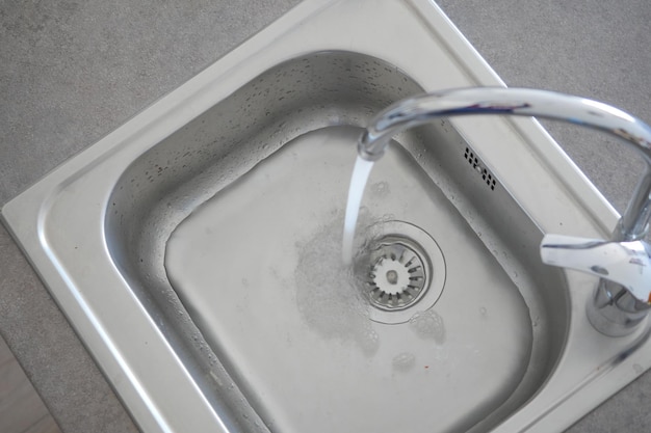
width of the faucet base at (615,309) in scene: 5 cm
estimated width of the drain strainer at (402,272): 11 cm
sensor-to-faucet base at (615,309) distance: 100 cm
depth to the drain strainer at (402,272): 120 cm
